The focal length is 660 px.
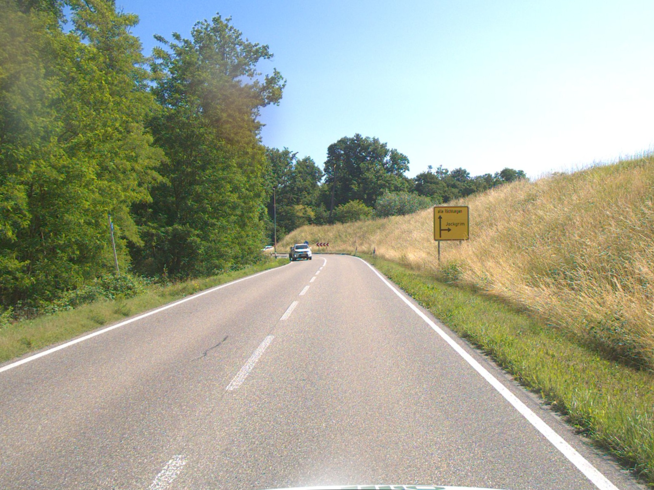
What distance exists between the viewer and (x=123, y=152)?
937 inches

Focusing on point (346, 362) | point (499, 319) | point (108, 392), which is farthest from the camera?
point (499, 319)

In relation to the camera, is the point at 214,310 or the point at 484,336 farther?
the point at 214,310

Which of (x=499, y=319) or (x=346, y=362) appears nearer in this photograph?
(x=346, y=362)

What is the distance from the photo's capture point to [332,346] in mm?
9582

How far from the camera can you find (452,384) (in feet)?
23.4

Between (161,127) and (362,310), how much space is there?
20.2 m

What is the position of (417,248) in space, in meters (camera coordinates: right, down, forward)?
(5.42, 0.23, 39.32)

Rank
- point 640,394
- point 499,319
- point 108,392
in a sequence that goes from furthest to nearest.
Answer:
1. point 499,319
2. point 108,392
3. point 640,394

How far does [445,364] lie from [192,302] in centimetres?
949

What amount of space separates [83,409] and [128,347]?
3.40m

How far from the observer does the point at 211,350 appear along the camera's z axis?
916cm

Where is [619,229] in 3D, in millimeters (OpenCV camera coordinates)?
(6715, -342, 14863)

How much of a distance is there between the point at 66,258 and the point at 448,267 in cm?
1347

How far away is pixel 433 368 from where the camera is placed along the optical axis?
781 cm

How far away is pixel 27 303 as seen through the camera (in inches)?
740

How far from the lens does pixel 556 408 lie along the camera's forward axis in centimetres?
607

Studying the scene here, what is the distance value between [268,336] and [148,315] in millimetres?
4113

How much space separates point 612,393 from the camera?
584 cm

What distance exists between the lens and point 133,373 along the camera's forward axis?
299 inches

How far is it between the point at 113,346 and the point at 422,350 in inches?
172

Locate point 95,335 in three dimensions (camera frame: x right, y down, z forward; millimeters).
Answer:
(-3682, 1376, 10695)

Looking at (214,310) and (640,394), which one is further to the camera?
(214,310)
